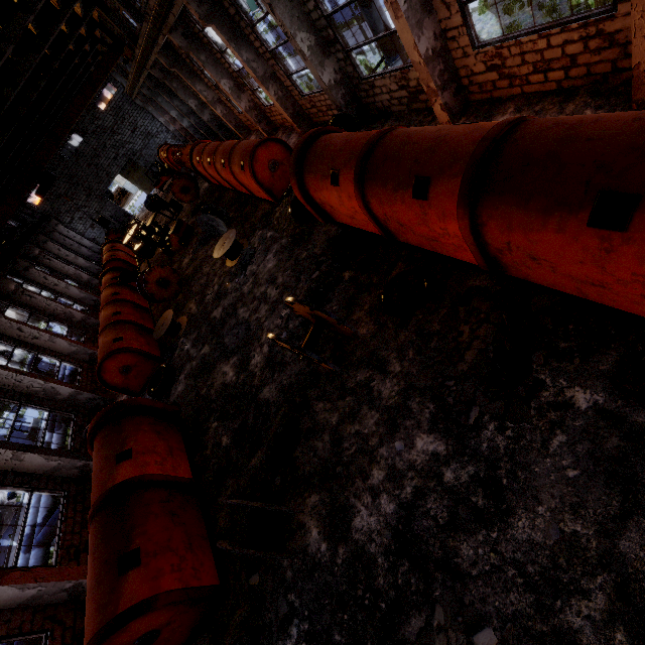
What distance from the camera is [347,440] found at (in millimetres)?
6793

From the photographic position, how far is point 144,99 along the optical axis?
32.8 meters

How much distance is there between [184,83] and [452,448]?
28.9 meters

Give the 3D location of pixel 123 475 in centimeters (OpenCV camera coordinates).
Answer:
(-519, 398, 841)

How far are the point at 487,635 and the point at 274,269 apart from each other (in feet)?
35.0

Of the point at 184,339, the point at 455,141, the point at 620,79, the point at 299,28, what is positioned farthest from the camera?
the point at 184,339

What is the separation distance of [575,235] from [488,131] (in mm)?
2205

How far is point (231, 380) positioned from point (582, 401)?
918 centimetres

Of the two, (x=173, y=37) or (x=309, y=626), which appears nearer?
(x=309, y=626)

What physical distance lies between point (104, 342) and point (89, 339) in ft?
29.5

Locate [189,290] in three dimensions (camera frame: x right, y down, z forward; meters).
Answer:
(-6.92, -1.66, 16.83)

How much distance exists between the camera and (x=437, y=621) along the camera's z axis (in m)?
4.54

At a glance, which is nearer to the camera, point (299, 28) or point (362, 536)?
point (362, 536)

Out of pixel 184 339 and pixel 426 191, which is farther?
pixel 184 339

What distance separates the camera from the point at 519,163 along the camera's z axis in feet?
14.9

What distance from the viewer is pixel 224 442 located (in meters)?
9.41

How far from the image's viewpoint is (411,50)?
786cm

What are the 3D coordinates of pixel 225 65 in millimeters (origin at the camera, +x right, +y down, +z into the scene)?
(-5032, -13324, 16688)

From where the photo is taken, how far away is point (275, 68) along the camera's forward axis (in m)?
13.9

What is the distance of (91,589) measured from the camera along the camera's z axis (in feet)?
21.5

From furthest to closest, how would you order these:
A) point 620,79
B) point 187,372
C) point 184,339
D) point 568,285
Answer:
point 184,339 > point 187,372 > point 620,79 > point 568,285

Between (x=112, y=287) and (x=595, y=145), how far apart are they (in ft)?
74.8

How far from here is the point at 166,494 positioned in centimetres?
833
